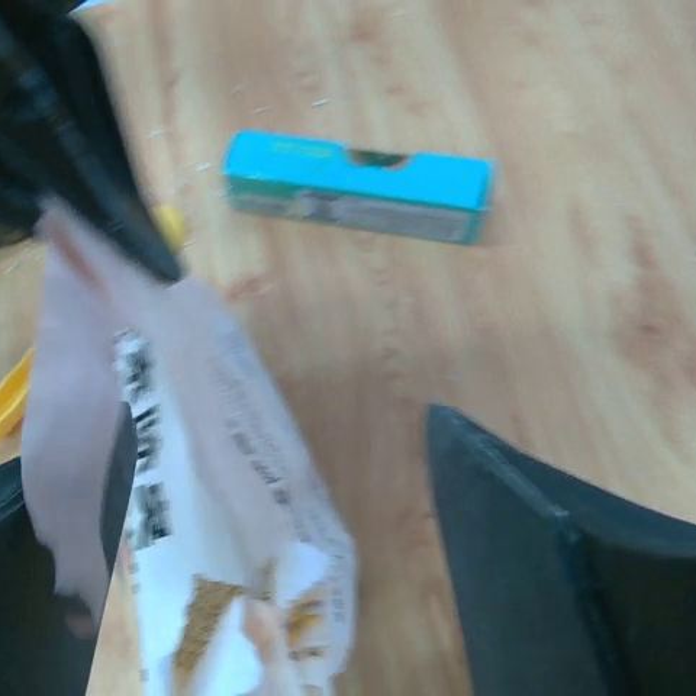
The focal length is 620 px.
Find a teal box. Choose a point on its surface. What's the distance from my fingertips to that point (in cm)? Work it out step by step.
Where the fingertips would meet: pixel (257, 420), depth ≈ 14.9 cm
Teal box: pixel (295, 177), depth ≈ 43.9 cm
Forward = object depth − fingertip depth = 43.9 − 14.9 = 29.0 cm
Right of the fingertips ≈ 1.5 cm
Down from the fingertips ≈ -13.6 cm
Total distance = √(forward² + right² + down²) = √(29.0² + 1.5² + (-13.6)²) = 32.1 cm
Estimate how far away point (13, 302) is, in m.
0.483
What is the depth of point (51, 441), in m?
0.111
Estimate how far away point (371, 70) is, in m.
0.523
